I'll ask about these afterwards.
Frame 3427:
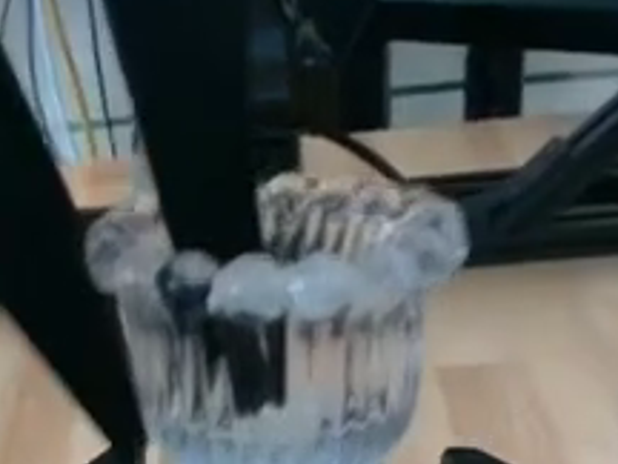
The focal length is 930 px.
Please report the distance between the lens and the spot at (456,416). 42.3 centimetres
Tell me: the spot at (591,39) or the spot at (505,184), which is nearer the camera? the spot at (505,184)
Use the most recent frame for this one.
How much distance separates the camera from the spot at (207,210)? 8.5 centimetres
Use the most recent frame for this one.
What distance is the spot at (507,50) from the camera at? 75.2 centimetres
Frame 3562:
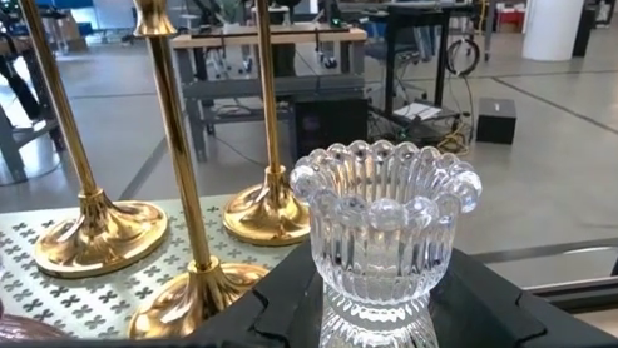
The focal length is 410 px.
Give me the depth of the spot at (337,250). 8.1 centimetres
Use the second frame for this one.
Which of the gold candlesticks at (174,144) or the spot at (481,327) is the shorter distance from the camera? the spot at (481,327)
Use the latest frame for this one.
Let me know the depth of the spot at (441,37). 310.7 centimetres
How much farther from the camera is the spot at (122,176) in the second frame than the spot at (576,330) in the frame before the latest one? 226.3 centimetres
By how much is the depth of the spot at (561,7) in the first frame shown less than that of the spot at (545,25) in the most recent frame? 415.4 centimetres
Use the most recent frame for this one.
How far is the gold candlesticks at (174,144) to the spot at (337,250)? 8.0 centimetres
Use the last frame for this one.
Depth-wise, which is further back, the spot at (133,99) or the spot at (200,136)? the spot at (133,99)
